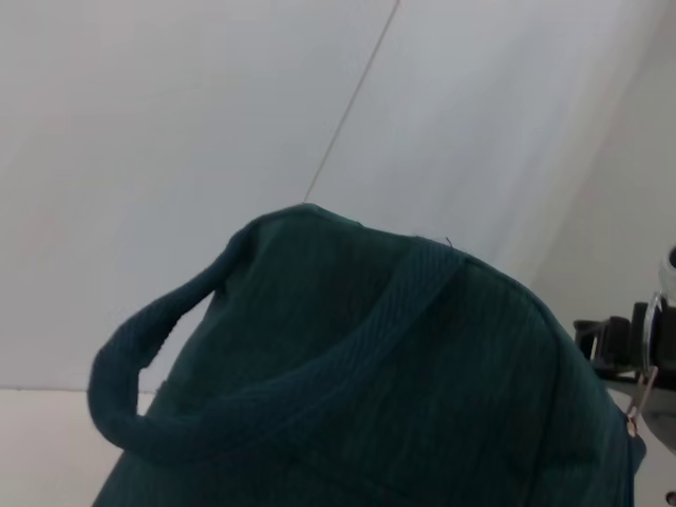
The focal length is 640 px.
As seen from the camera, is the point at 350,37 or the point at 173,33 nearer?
the point at 173,33

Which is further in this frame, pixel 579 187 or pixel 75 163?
pixel 579 187

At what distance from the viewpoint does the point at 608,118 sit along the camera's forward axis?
143.4 centimetres

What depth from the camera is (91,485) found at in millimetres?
396

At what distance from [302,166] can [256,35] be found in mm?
148

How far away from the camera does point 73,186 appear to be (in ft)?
1.44

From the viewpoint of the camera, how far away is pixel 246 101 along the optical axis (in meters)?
0.53

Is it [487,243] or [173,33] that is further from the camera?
[487,243]

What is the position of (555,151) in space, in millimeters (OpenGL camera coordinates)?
(420, 198, -1219)

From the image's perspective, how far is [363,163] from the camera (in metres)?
0.71

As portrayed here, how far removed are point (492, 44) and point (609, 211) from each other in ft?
2.48

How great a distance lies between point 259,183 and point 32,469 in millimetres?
302

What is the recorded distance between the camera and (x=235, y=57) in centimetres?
50.3

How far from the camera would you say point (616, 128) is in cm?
146.8

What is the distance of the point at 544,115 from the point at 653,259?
511 mm

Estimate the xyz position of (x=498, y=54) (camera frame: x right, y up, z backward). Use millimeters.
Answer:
(220, 267, -856)

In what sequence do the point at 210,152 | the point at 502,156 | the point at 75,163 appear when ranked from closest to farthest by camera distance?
the point at 75,163 → the point at 210,152 → the point at 502,156

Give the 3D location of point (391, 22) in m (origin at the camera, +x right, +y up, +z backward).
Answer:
(0.059, 0.232, -0.642)

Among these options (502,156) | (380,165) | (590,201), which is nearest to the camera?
(380,165)

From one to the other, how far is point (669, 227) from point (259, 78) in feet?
3.82

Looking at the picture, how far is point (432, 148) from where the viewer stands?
0.82 m

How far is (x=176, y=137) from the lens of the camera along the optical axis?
0.49 metres

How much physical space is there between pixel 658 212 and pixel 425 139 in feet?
2.79
